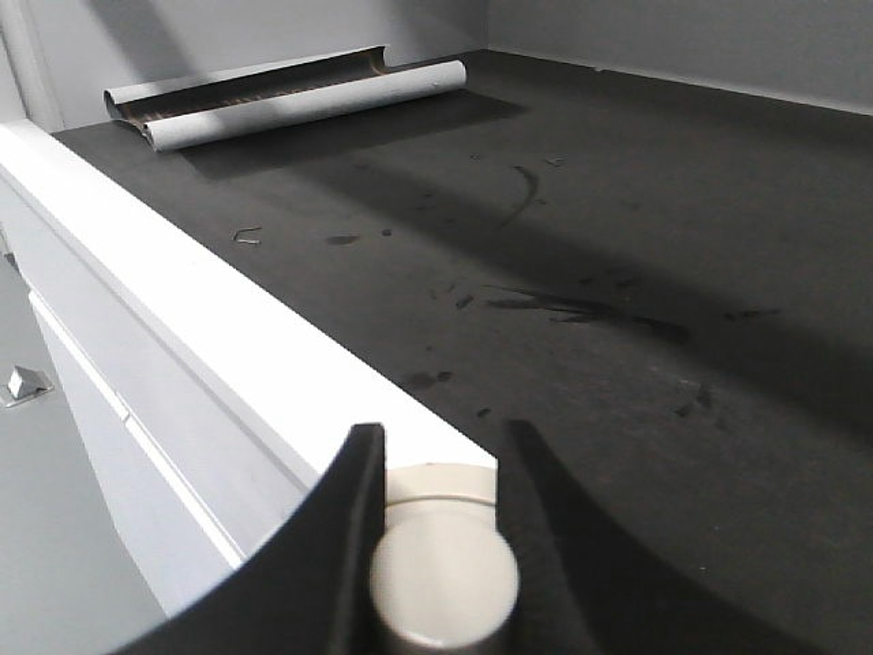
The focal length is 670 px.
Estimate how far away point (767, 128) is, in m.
0.767
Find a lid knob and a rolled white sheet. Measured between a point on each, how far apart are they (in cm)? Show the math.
Lid knob: at (445, 580), depth ≈ 9.1 cm
Rolled white sheet: at (288, 98), depth ≈ 79.4 cm
Difference across the image ≈ 32.9 cm
Depth difference = 79.4 − 9.1 = 70.3 cm
Straight-line distance = √(difference across the image² + depth difference²) = √(32.9² + 70.3²) = 77.6 cm
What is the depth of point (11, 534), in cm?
141.8
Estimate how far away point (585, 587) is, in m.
0.073
